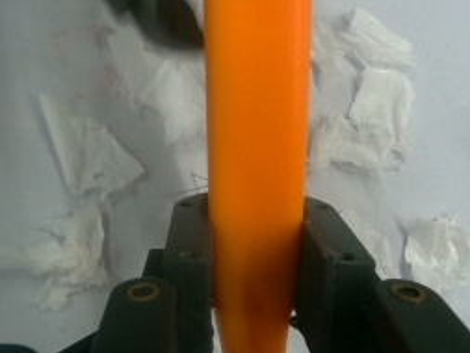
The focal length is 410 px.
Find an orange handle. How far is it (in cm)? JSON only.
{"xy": [257, 13], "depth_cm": 7.7}
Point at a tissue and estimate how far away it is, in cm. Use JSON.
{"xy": [437, 251], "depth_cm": 22.2}
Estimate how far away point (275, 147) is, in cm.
8.5
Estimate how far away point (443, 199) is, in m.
0.24
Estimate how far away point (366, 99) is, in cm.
24.7
